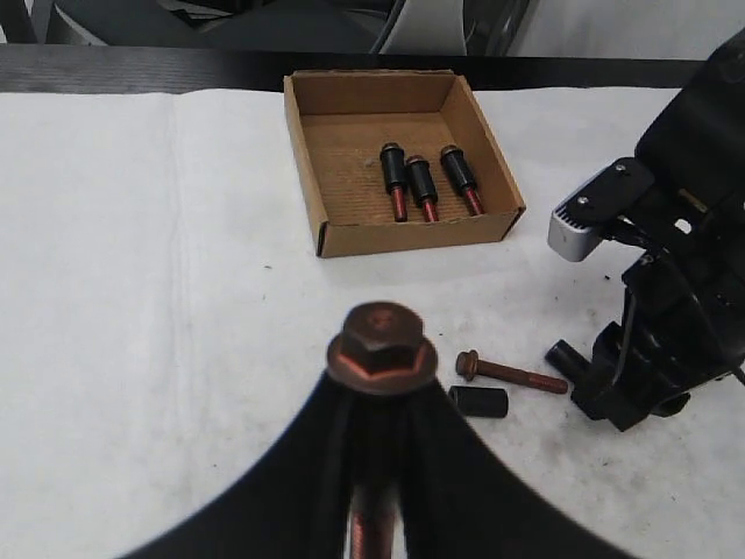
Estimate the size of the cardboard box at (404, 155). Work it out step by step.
True size ≈ 15.8 cm
Edge pixels: (298, 166), (497, 146)
Size in pixels = √((497 - 298)² + (166 - 146)²) = 200 px
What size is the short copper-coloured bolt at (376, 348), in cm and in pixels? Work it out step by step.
True size ≈ 1.9 cm
Edge pixels: (328, 348), (433, 348)
Size in pixels = 433 - 328 = 105 px
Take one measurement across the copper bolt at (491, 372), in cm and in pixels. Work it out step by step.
True size ≈ 7.0 cm
Edge pixels: (456, 361), (555, 393)
Size in pixels = √((555 - 456)² + (393 - 361)²) = 104 px
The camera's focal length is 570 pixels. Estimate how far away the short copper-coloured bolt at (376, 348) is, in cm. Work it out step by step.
Depth = focal length · true size / size in pixels = 570 · 1.9 / 105 = 10.3 cm
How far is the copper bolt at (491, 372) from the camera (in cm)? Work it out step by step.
Depth = focal length · true size / size in pixels = 570 · 7.0 / 104 = 38.4 cm
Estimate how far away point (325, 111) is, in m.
0.495
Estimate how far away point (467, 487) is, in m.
0.074
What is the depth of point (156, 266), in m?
0.383
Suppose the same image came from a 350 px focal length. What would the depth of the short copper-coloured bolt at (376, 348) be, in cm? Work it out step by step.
Depth = focal length · true size / size in pixels = 350 · 1.9 / 105 = 6.3 cm
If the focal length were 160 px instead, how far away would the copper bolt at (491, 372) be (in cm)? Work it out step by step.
Depth = focal length · true size / size in pixels = 160 · 7.0 / 104 = 10.8 cm
